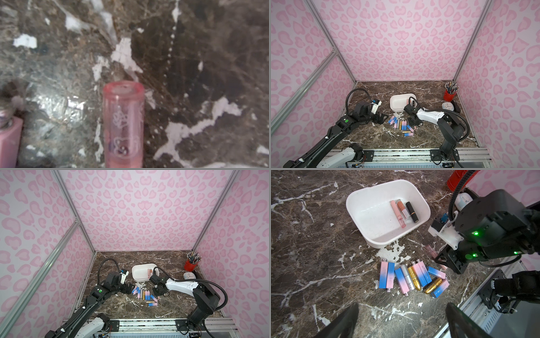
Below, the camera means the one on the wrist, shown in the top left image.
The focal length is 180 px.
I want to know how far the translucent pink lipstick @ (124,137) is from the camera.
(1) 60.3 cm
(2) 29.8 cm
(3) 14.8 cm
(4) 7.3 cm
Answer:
(4) 7.3 cm
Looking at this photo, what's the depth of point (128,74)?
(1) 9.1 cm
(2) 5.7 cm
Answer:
(1) 9.1 cm
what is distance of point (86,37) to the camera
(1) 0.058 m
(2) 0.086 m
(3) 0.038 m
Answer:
(2) 0.086 m
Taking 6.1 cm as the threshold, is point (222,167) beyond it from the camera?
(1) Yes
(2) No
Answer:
(1) Yes
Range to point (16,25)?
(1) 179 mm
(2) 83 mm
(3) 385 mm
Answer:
(2) 83 mm
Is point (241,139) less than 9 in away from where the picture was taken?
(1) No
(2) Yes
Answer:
(2) Yes
